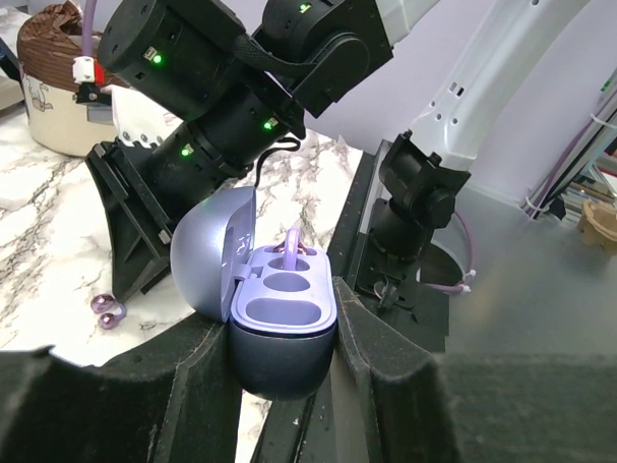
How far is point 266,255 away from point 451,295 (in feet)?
1.36

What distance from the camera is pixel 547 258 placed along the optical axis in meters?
0.62

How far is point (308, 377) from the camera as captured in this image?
9.5 cm

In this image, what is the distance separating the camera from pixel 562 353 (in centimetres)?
46.7

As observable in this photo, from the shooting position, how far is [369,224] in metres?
0.54

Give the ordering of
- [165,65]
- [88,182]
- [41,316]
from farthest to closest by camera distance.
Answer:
[88,182]
[41,316]
[165,65]

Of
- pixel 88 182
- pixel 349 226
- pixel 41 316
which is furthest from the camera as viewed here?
pixel 349 226

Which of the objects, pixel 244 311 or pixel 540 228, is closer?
pixel 244 311

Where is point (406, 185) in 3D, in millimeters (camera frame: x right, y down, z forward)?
(104, -49, 426)

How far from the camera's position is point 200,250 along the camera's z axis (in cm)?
9.0

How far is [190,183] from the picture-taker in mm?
289

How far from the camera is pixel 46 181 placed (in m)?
0.43

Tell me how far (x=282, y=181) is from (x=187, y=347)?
0.49m

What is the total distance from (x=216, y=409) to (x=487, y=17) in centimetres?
39.3

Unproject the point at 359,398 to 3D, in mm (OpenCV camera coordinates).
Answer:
(9, 29, 69)

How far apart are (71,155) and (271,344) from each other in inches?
18.94

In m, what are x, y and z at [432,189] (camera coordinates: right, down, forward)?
(0.128, -0.043, 0.413)

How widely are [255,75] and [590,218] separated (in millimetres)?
658

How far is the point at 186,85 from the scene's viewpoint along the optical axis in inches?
9.19

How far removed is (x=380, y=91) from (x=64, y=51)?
0.49m

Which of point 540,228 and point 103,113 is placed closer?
point 103,113

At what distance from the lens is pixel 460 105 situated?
0.38 m
